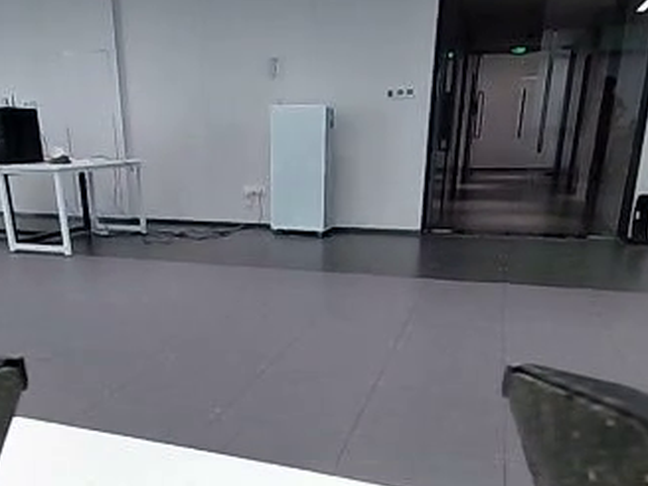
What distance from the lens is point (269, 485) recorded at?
0.419 meters

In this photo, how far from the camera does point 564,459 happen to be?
0.264 feet

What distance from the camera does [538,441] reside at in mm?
87

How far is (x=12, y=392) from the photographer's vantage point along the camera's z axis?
0.286 feet

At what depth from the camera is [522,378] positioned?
0.303ft

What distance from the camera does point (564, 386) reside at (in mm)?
83
